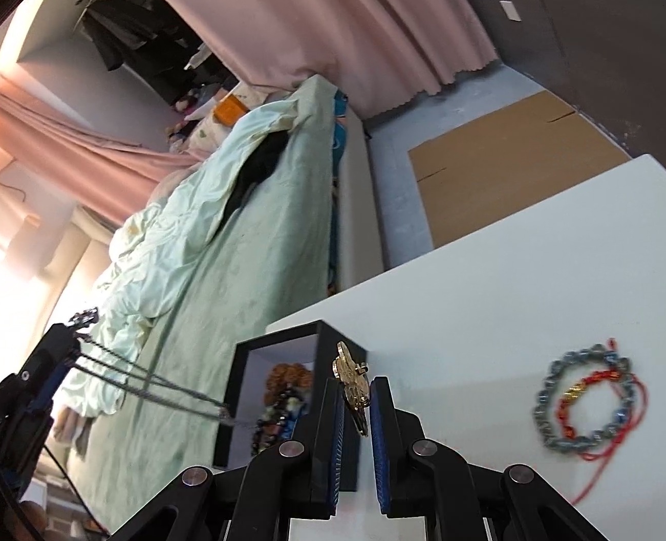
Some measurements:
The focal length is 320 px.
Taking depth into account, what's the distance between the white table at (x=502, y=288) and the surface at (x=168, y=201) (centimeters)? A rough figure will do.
Approximately 130 cm.
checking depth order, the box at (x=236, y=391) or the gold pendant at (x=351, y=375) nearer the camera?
The gold pendant.
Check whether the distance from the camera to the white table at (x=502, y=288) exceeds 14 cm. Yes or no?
Yes.
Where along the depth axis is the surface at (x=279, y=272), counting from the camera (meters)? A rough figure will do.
Approximately 0.45 m.
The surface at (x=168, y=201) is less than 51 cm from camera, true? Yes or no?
No.
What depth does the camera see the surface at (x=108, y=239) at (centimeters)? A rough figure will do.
Approximately 196 cm.
